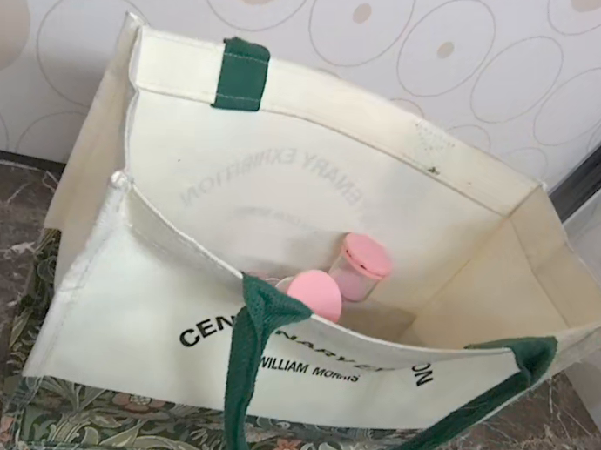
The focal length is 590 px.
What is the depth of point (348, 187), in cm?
44.8
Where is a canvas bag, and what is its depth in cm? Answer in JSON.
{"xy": [236, 157], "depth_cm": 39.5}
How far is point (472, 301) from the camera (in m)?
0.455
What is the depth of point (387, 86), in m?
0.627
